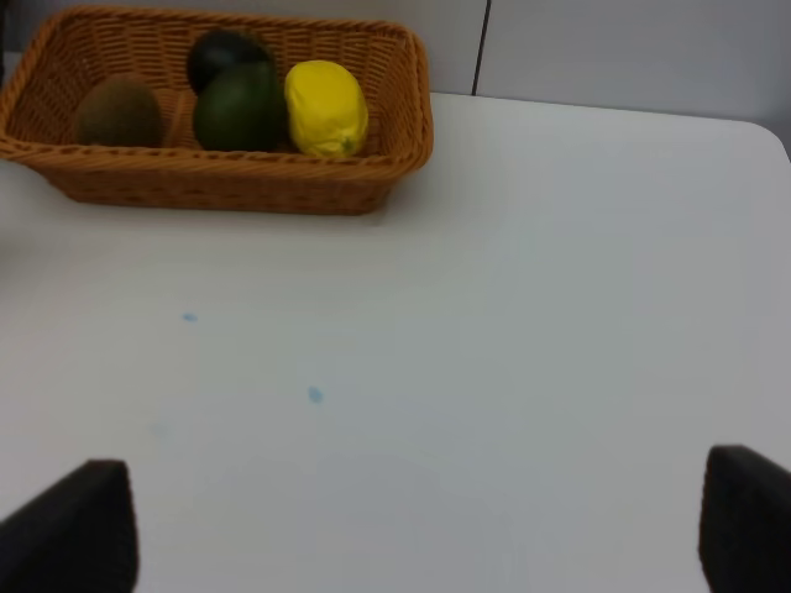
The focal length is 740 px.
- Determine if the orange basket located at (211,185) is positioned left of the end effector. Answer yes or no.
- Yes.
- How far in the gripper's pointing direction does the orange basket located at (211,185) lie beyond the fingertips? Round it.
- 42 centimeters.
